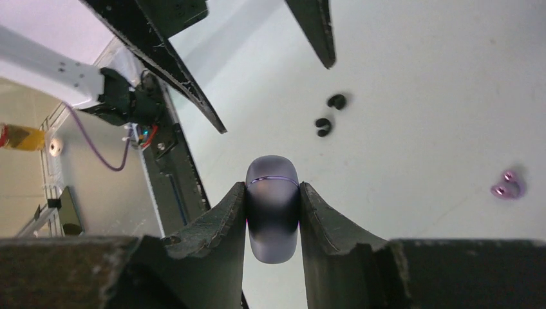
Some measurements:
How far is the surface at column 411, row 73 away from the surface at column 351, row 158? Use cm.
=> About 12.9 cm.
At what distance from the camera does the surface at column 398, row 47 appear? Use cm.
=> That's 35.6 cm.
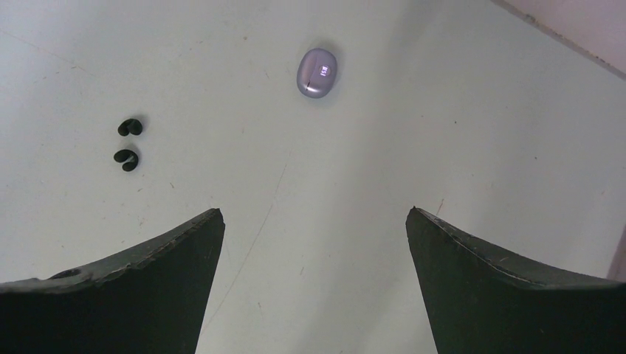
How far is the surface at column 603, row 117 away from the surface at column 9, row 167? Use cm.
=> About 78.0 cm.
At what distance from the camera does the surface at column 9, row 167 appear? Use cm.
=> That's 36.6 cm.
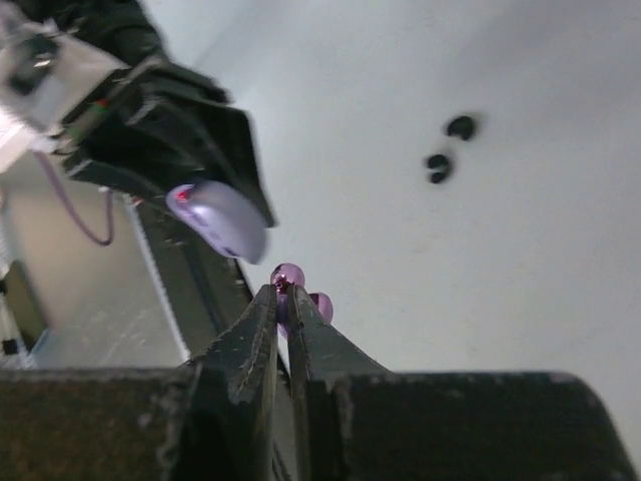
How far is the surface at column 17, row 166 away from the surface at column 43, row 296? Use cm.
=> About 26.0 cm.
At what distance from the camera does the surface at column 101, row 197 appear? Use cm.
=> That's 63.1 cm.
